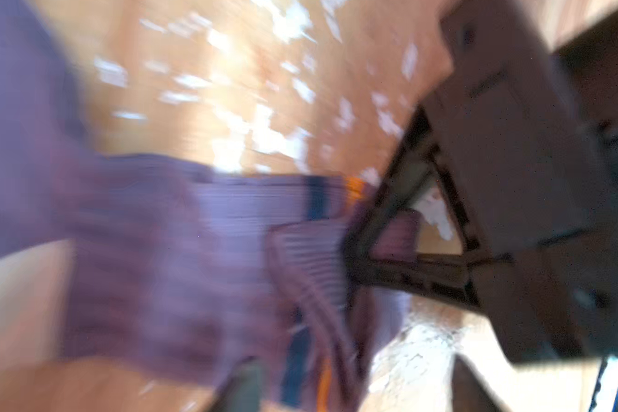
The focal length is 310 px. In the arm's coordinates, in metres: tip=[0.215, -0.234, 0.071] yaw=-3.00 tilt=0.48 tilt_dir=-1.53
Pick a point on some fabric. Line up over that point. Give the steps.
Fabric: pixel (211, 281)
Going straight down, the gripper lands at: (343, 311)
Error right in the image ~ -0.062 m
Error up in the image ~ 0.014 m
Image right, in the arm's axes = (cos(yaw), sin(yaw)) = (cos(-3.00), sin(-3.00)) = (-0.990, -0.141)
Image up, in the arm's axes = (-sin(yaw), cos(yaw)) = (0.141, -0.990)
Move = error right * image right + error up * image up = -0.062 * (-0.990, -0.141) + 0.014 * (0.141, -0.990) = (0.063, -0.005) m
New position = tip + move = (0.215, -0.234) + (0.063, -0.005) = (0.278, -0.239) m
Distance to move = sqrt(0.063**2 + (-0.005)**2) = 0.063 m
Lined up before moving (within 0.02 m)? 0.063 >= 0.02, so no
